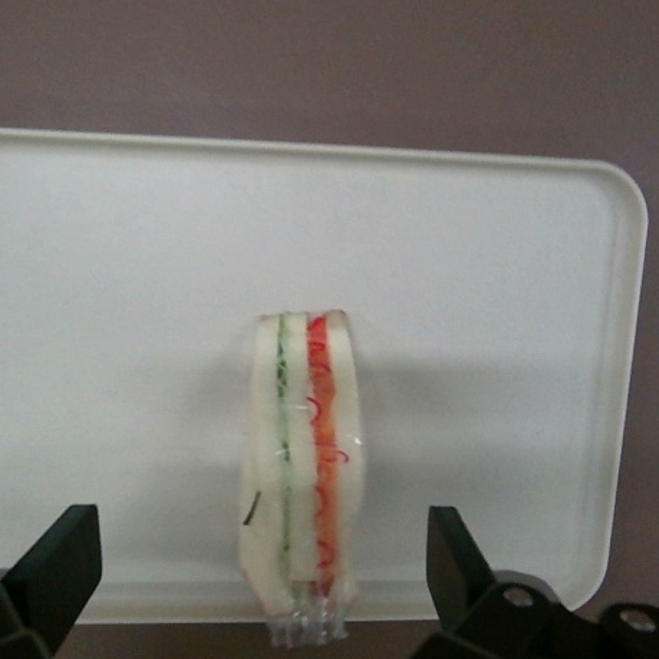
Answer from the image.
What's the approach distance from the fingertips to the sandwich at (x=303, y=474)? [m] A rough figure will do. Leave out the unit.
0.08
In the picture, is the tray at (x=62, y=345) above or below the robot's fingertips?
Above.
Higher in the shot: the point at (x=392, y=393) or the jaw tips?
The point at (x=392, y=393).
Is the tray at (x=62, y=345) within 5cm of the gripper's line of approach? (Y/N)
N.
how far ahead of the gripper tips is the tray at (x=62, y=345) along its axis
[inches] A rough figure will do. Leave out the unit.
6
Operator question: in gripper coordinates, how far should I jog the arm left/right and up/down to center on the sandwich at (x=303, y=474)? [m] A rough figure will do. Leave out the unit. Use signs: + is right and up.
[0.01, -0.02]
